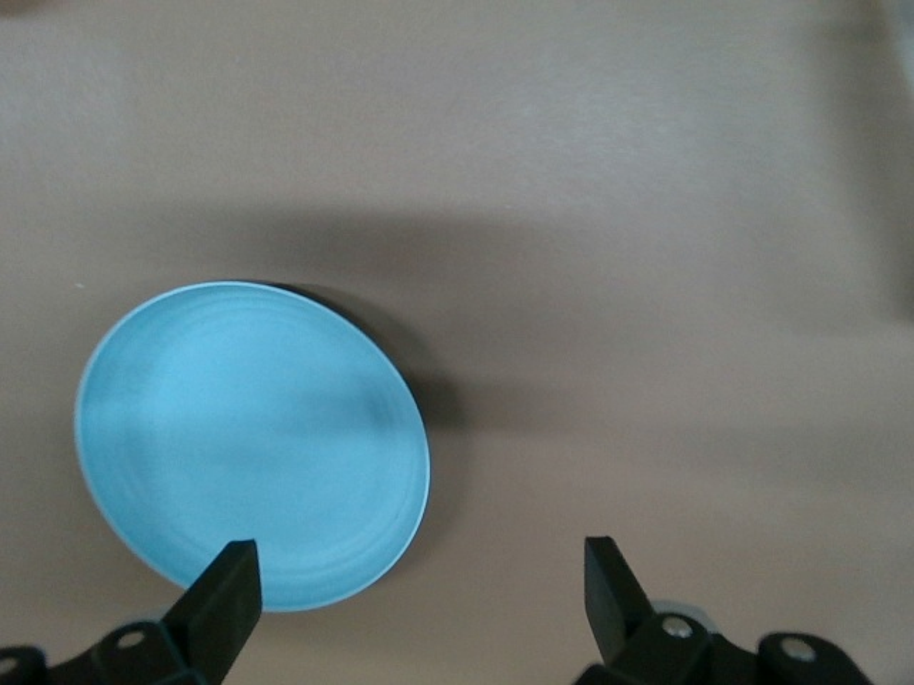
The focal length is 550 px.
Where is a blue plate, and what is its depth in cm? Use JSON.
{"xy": [243, 414], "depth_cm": 31.8}
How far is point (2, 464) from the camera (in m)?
0.34
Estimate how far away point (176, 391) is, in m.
0.32
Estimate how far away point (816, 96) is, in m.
0.25
